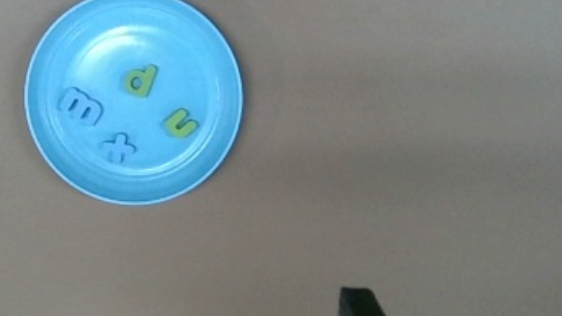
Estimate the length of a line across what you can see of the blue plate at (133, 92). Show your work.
Real span: about 20.0 cm
Edge pixels: (25, 97), (242, 97)
Span in the image = 242 - 25 = 217 px
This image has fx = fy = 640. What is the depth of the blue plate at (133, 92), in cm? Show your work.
Depth = focal length * real span / span in the image = 640 * 20.0 / 217 = 59.0 cm
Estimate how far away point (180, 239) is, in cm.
62.5
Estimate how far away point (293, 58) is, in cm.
60.5
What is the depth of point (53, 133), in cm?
59.8
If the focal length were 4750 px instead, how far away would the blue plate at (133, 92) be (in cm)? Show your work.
Depth = focal length * real span / span in the image = 4750 * 20.0 / 217 = 437.8 cm
